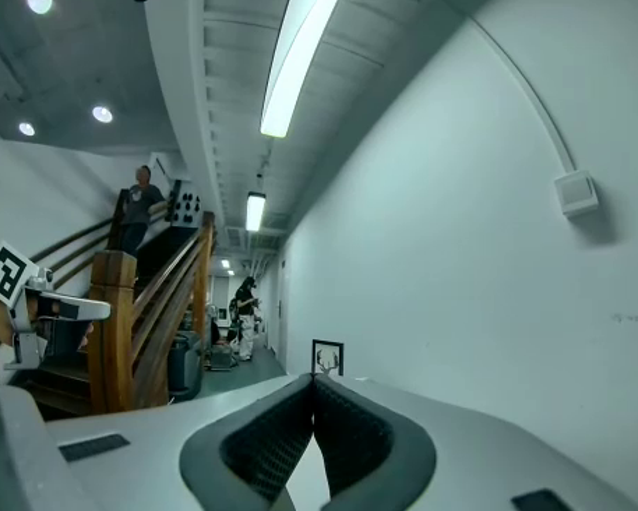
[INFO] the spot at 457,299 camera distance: 58.9 cm.
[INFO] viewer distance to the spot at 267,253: 422.4 cm.
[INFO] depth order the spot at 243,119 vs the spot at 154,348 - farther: The spot at 243,119.
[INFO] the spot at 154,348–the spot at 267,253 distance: 314.3 cm.
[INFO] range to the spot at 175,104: 113.5 cm.
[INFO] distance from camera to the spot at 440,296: 65.4 cm.
